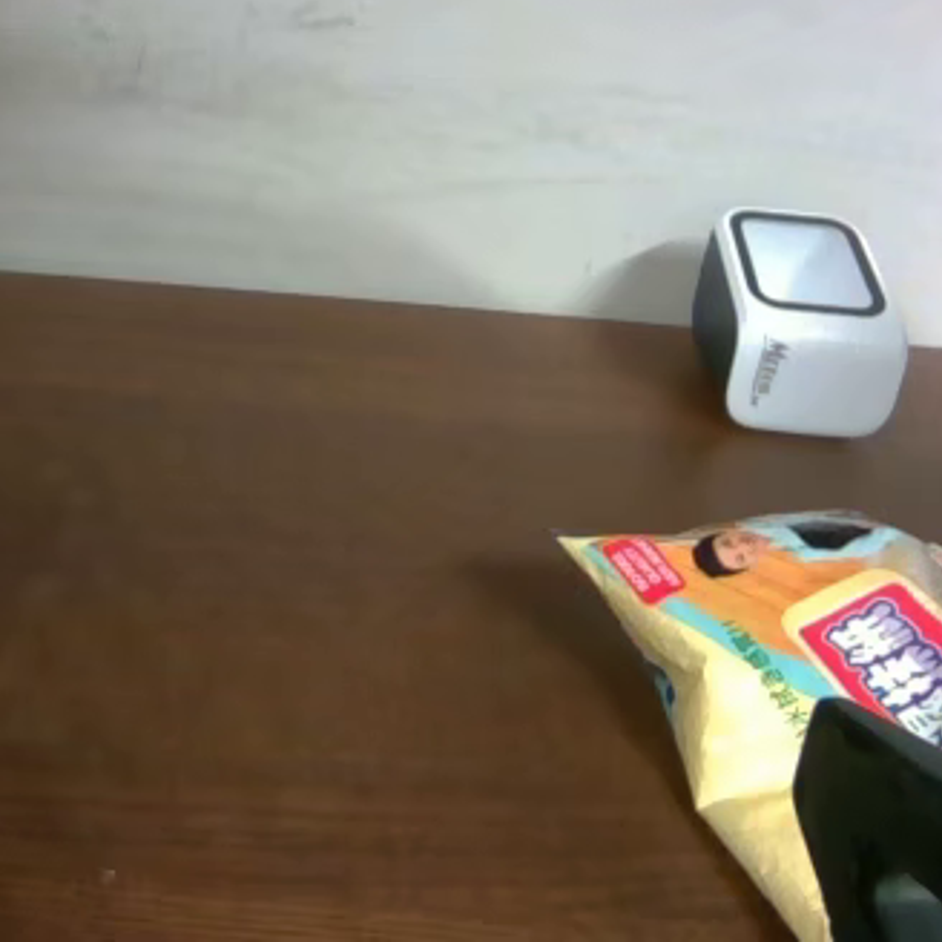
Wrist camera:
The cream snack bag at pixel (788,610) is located 26.2 cm from the end effector's fingertips.
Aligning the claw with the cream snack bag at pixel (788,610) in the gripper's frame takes 14.8 cm to the right and 11.9 cm down.
